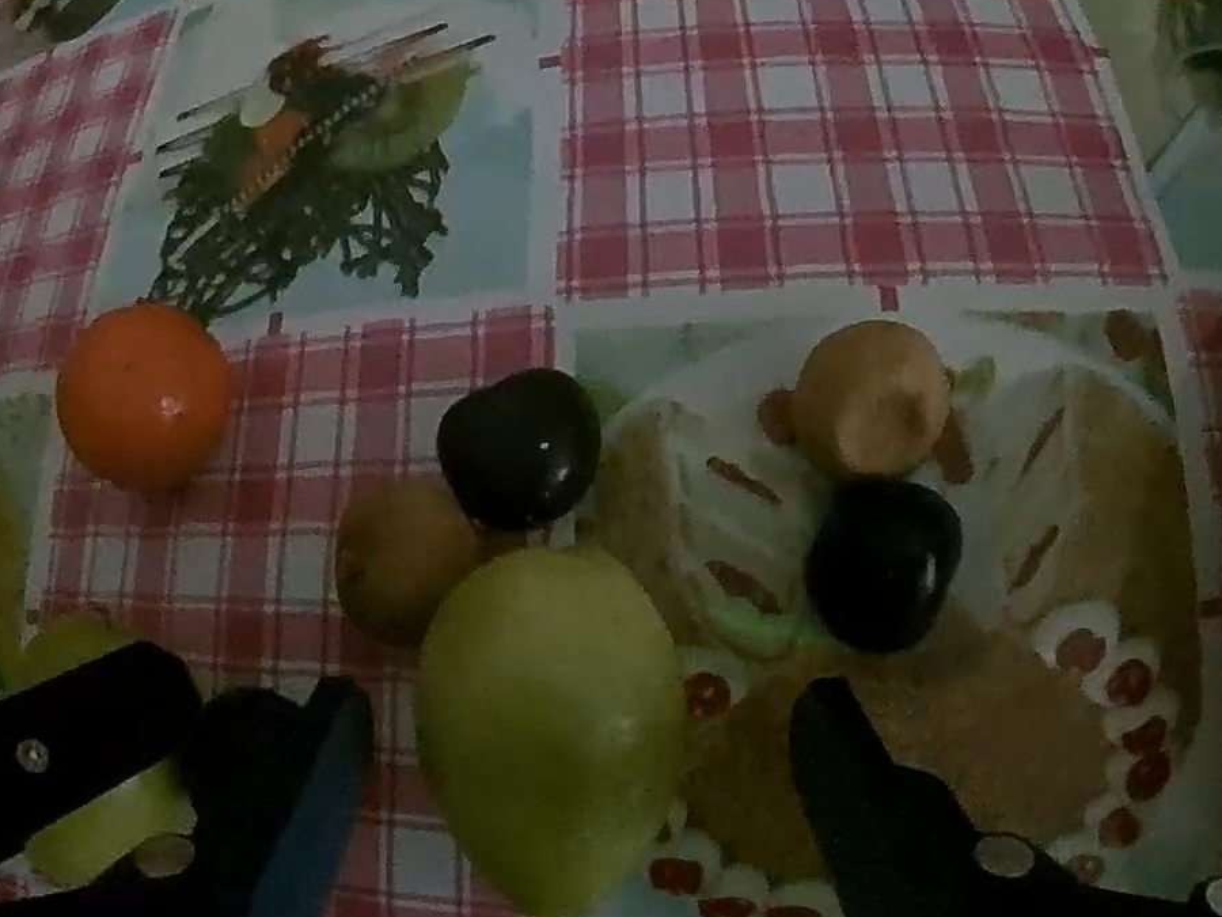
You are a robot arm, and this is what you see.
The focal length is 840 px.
To place the dark plum at the orange at x=145, y=397, the robot would have to move it horizontally to the left in the image.
The orange at x=145, y=397 sits, compared with the green pear, to the left in the photo.
In this photo, the way the orange at x=145, y=397 must go, left or right, to reach the brown kiwi is right.
